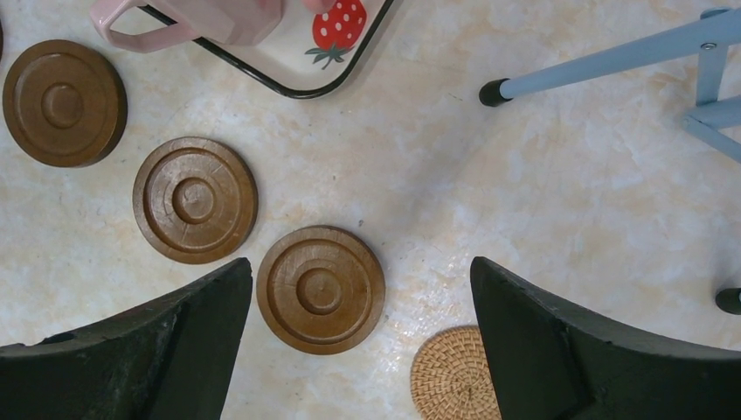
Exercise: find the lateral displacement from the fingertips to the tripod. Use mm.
right: 142mm

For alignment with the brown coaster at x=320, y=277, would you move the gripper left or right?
left

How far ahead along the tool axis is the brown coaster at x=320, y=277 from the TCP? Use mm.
85mm

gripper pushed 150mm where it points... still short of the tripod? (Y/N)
N

